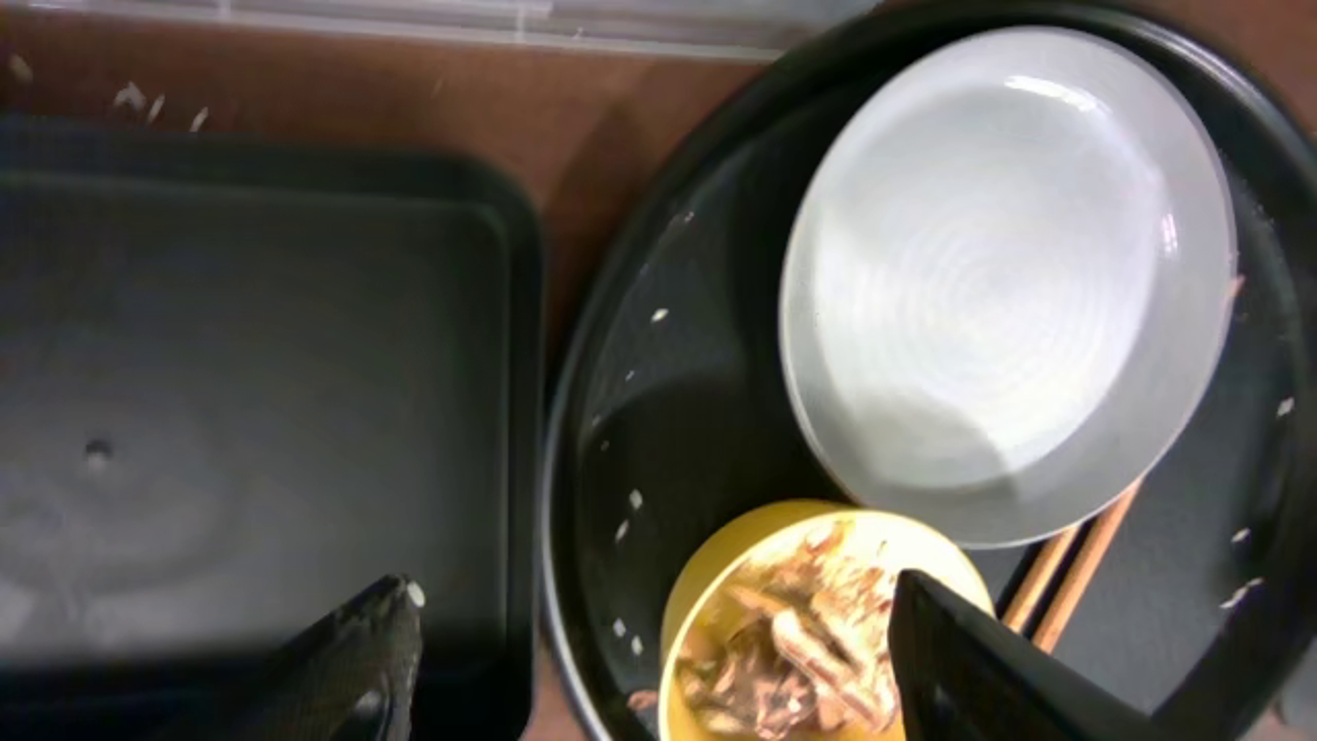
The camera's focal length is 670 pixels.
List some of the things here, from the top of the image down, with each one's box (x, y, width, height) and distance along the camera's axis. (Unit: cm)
1. round black tray: [541, 2, 776, 737], 24.8 cm
2. white plate: [780, 29, 455, 516], 26.5 cm
3. rectangular black tray: [0, 119, 543, 620], 21.7 cm
4. wooden chopstick: [1033, 480, 109, 172], 29.0 cm
5. yellow bowl: [658, 500, 334, 241], 23.4 cm
6. wooden chopstick: [1002, 525, 78, 107], 28.7 cm

